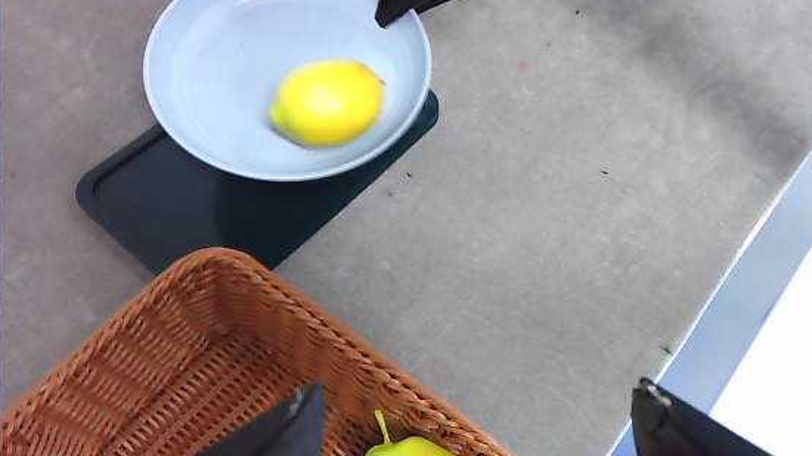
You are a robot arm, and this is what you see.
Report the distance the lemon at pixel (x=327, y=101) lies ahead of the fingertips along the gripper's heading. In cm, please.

41.6 centimeters

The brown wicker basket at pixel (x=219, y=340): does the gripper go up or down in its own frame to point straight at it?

down

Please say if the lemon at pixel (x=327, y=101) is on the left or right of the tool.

left

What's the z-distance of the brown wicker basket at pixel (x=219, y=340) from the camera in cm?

47.2 centimeters

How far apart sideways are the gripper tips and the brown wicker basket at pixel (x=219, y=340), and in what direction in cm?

18.4 centimeters left

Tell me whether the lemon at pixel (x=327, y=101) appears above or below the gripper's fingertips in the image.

above

